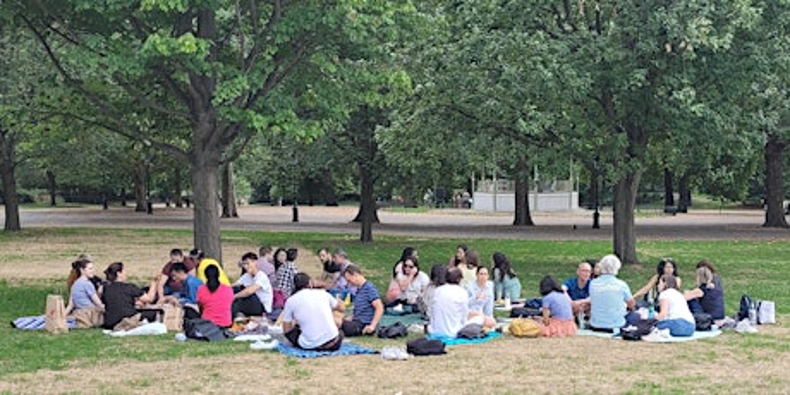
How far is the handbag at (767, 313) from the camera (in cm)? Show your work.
Opposite edges: (766, 300), (766, 324)
True span ~ 36.0 cm
Span in pixels = 324 - 300 = 24 px
Focal length ~ 960 px
Depth = focal length * true span / span in pixels = 960 * 36.0 / 24 = 1440.0 cm
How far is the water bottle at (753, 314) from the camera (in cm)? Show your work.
Opposite edges: (754, 301), (754, 325)
True span ~ 35.0 cm
Span in pixels = 325 - 301 = 24 px
Depth = focal length * true span / span in pixels = 960 * 35.0 / 24 = 1400.0 cm
